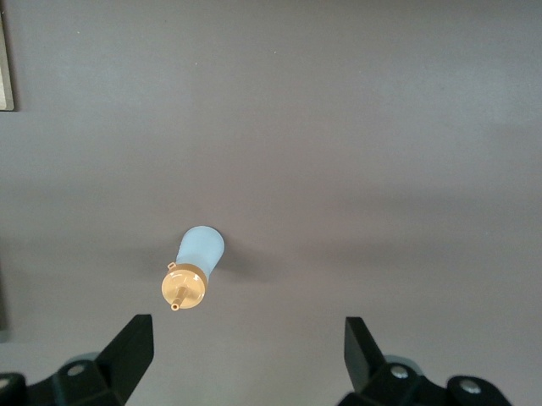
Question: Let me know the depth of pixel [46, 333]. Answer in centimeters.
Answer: 58.7 centimeters, roughly.

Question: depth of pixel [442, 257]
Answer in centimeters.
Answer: Approximately 56.3 centimeters.

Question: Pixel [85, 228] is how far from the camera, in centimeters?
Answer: Around 54.3 centimeters.

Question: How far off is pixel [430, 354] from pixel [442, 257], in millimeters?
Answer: Best guess: 195 millimeters.

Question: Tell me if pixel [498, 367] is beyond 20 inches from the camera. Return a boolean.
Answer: True

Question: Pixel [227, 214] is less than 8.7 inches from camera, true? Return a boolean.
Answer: False

